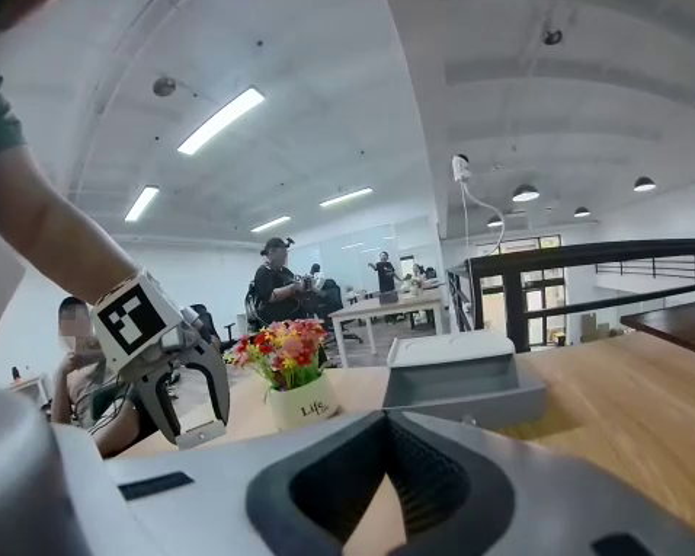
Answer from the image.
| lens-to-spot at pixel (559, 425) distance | 0.6 ft |
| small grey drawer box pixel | (464, 377) |
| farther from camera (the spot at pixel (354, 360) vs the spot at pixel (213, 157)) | the spot at pixel (213, 157) |
